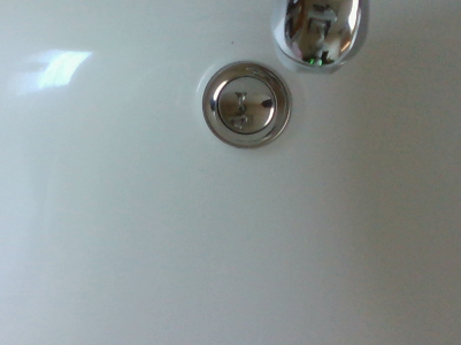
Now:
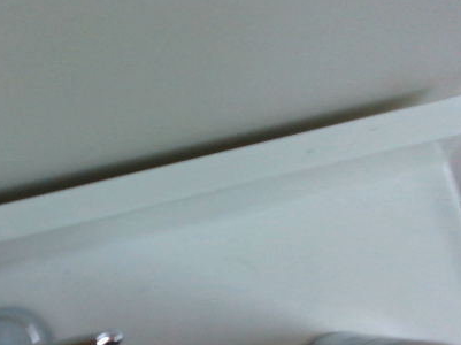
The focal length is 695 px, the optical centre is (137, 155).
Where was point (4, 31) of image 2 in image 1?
out of view
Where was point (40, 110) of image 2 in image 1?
out of view
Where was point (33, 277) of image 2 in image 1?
out of view
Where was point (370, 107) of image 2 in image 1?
out of view
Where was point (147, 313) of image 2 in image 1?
out of view
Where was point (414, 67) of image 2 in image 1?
out of view
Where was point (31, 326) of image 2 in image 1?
out of view
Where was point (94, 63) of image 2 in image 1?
out of view
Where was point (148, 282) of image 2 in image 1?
out of view
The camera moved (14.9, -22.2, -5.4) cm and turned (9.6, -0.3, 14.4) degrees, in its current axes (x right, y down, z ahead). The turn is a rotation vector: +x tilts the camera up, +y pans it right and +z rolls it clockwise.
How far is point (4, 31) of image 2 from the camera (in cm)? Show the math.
Match in image 1: out of view, so can't triangulate
Depth ≈ 22.4 cm
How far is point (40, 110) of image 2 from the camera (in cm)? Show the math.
Match in image 1: out of view, so can't triangulate
Depth ≈ 28.3 cm
